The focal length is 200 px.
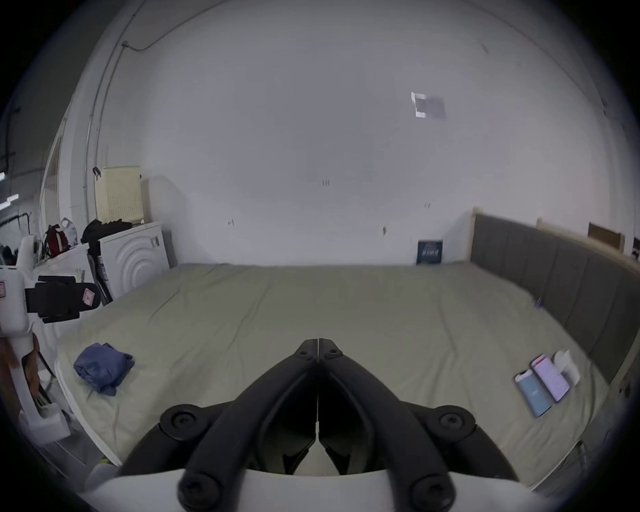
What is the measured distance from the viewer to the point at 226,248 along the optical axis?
1.250m

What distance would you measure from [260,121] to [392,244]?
3.730 ft

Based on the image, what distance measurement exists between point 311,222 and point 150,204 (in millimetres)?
1447

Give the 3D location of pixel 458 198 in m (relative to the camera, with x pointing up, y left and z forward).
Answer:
(0.367, -0.878, 1.006)

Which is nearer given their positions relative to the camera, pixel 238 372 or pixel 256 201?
pixel 238 372

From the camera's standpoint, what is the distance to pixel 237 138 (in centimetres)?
105.2

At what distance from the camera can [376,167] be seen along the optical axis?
1.026 m

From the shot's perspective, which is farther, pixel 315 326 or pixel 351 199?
pixel 351 199

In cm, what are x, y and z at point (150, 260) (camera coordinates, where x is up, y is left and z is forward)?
(-2.7, 120.3, 104.2)

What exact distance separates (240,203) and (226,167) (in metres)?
0.280

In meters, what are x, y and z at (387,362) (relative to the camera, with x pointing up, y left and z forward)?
(-0.267, -0.172, 0.426)

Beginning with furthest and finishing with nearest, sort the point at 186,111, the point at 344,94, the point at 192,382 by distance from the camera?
the point at 186,111
the point at 344,94
the point at 192,382

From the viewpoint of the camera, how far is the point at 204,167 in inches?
44.06

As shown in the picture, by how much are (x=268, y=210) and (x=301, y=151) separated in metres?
0.409

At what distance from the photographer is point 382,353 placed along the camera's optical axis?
45.8 cm

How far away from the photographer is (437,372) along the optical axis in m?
0.364

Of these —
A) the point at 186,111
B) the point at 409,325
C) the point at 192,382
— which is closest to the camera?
the point at 192,382

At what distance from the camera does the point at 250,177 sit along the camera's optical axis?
1.113 m

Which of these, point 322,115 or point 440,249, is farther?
point 440,249

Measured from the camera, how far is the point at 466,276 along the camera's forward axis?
88.0 centimetres

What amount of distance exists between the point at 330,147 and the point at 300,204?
1.274ft

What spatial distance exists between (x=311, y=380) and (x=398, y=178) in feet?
3.847

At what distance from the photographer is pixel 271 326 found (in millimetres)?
585
